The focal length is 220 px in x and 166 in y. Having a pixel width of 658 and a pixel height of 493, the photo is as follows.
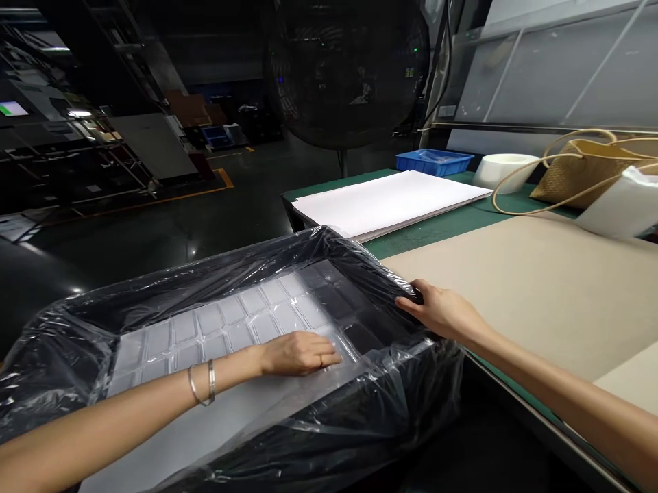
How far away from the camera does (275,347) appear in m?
0.30

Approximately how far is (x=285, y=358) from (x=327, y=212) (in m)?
0.44

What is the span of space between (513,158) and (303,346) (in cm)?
83.3

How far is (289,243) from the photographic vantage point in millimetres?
485

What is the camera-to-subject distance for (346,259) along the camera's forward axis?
0.45 m

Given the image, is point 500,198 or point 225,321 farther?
point 500,198

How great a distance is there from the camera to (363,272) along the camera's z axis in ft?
1.34

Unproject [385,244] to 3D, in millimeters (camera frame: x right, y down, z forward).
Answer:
(130, -6, 505)

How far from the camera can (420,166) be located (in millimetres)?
854

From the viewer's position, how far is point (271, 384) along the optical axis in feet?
1.11

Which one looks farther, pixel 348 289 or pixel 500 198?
pixel 500 198

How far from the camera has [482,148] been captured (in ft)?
2.74

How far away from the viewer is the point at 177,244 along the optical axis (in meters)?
1.94

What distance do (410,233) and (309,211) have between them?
27.9 cm

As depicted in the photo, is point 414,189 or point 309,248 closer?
point 309,248

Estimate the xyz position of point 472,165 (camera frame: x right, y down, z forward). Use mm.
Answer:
(558, -418, 858)

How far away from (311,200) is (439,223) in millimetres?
365

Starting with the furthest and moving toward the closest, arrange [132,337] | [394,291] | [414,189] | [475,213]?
[414,189] → [475,213] → [132,337] → [394,291]

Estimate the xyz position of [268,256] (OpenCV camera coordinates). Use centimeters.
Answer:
(-13.4, 2.9, 47.7)

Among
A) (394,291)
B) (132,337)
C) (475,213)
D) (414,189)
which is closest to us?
(394,291)

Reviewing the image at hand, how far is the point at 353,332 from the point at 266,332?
0.555 ft

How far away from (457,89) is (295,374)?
1.18 meters

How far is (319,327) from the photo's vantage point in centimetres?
41.9
